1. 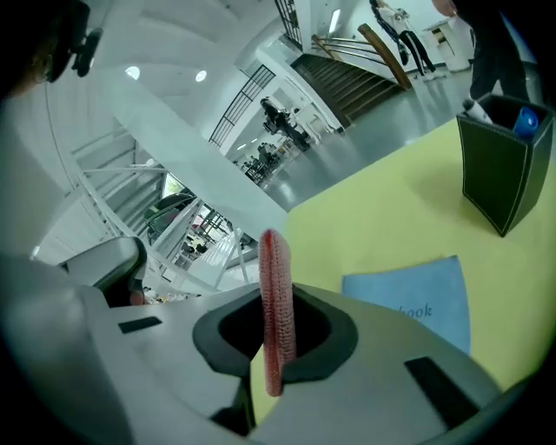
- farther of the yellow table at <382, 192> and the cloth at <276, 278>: yellow table
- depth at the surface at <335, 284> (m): 0.179
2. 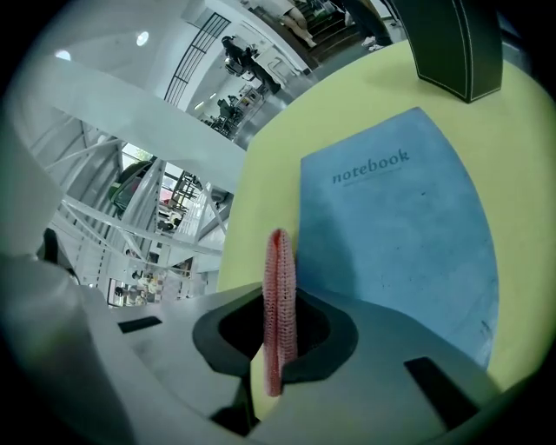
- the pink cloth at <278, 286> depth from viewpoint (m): 0.081
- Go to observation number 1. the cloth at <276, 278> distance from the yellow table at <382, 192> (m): 0.249
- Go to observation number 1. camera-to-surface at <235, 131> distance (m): 5.010
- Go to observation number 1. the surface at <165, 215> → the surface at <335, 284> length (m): 0.990
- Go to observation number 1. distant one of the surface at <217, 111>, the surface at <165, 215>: surface at <217, 111>
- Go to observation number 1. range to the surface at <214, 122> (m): 4.775
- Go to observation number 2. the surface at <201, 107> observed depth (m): 3.649
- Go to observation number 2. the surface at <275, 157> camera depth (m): 0.234
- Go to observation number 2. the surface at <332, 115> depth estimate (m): 0.160
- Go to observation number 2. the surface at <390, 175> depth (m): 0.082
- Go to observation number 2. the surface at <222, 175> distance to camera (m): 0.753
